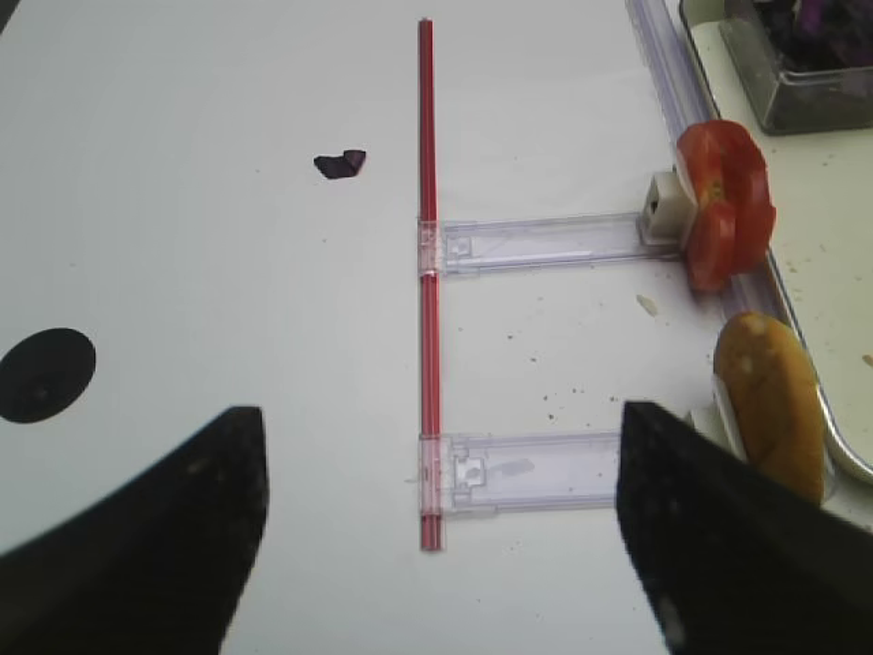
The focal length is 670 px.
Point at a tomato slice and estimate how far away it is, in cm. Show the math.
Pixel: (707, 251)
Edge pixels: (710, 202), (710, 291)
Apparent span = 291 - 202 = 89 px
True span ~ 4.6 cm
Distance from the camera = focal length * true span / apparent span = 670 * 4.6 / 89 = 34.6 cm
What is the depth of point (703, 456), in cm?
9.4
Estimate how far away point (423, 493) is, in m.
0.328
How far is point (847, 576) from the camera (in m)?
0.064
